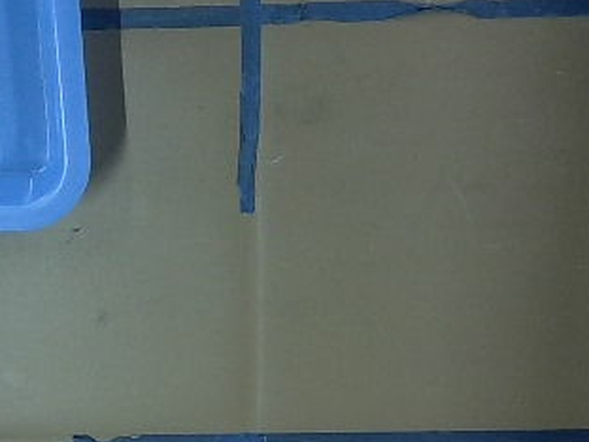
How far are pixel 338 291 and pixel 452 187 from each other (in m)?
0.082

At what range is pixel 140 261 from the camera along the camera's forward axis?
46.7cm

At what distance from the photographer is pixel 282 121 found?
1.482 ft

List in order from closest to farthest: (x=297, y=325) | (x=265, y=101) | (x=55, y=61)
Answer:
(x=55, y=61) → (x=265, y=101) → (x=297, y=325)

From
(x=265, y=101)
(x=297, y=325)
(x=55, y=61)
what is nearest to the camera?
(x=55, y=61)

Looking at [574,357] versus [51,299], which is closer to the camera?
[51,299]

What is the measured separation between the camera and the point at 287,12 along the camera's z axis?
0.436 m

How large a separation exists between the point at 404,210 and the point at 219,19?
0.139m

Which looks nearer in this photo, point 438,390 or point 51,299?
point 51,299

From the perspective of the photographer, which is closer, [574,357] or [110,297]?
[110,297]

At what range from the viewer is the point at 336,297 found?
1.583 feet

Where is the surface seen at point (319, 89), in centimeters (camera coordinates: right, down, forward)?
(1.3, -6.7, 44.8)

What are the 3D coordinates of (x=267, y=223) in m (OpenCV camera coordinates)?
(-0.015, 0.002, 0.467)

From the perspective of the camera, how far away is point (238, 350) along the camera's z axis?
0.487 metres

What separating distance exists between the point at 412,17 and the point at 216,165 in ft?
0.402

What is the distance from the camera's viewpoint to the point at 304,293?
0.481 m

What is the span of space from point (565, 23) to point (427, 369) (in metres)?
0.197

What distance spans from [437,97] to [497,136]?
3.8cm

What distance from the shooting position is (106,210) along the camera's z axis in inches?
18.01

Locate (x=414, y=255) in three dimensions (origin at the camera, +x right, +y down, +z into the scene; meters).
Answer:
(0.064, 0.019, 0.479)

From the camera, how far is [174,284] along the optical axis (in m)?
0.473

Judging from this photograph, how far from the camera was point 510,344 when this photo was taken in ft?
1.638

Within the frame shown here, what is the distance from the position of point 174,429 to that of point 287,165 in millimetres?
168
